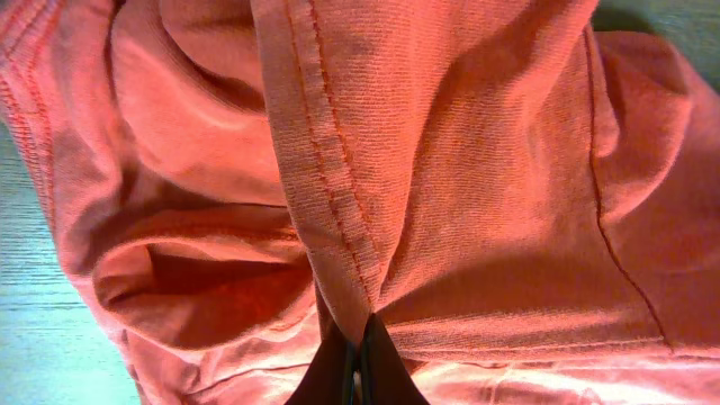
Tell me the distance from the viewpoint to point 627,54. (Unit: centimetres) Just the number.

13.3

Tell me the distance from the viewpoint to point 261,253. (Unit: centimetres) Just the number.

15.7

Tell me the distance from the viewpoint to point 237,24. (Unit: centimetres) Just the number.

11.6

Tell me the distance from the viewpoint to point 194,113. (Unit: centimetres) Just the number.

13.0

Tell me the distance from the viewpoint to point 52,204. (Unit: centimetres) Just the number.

13.9

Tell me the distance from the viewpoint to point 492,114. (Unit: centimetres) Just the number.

13.0

